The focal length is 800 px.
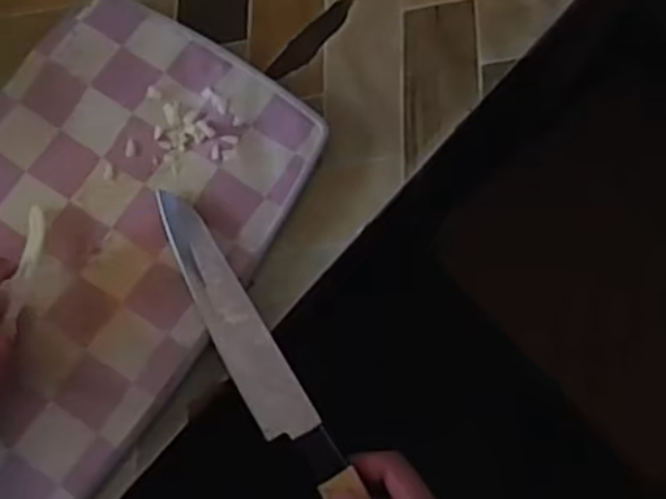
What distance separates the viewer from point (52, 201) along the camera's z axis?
512 millimetres

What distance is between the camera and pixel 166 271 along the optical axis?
50.0 cm

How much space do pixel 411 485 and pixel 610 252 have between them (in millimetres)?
722

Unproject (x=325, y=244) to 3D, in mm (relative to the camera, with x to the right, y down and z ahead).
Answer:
(-6, -4, 525)

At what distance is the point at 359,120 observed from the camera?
0.55 metres

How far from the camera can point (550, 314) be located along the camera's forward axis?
3.659ft

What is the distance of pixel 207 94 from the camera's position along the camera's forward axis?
1.733ft

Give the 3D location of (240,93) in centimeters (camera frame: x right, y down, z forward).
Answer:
(-6.3, -10.6, 52.9)

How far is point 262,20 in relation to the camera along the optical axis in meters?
0.57

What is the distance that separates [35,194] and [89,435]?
0.16 metres

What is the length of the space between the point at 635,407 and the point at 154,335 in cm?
82.0

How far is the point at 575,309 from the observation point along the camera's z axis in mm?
1103

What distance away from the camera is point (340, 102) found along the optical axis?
0.55 m

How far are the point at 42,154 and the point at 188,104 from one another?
0.10m

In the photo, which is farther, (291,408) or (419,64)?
(419,64)

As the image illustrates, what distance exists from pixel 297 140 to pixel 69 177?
0.15 metres

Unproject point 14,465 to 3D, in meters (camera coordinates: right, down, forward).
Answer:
(-0.188, 0.127, 0.461)

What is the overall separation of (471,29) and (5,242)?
0.35 meters

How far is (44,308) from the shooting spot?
483 millimetres
